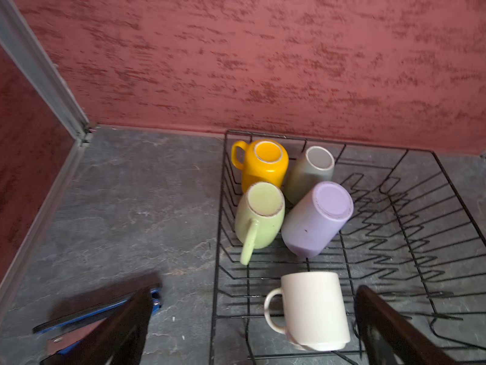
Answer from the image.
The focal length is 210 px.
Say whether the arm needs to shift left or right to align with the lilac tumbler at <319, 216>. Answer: right
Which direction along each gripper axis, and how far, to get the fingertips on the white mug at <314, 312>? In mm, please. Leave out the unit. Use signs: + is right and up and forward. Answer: 81, -169, 102
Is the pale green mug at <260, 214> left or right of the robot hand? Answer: right
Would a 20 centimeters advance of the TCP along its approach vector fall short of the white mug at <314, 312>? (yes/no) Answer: no
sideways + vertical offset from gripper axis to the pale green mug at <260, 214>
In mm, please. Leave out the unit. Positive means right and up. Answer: 13, -82
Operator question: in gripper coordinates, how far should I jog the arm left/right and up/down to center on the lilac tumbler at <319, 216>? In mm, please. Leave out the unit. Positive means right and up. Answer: 93, -78
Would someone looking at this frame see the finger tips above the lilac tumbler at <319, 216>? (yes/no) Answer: no
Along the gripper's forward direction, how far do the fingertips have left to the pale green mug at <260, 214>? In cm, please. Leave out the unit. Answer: 17.8
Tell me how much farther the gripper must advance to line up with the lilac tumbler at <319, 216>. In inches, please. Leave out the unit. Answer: 6.6
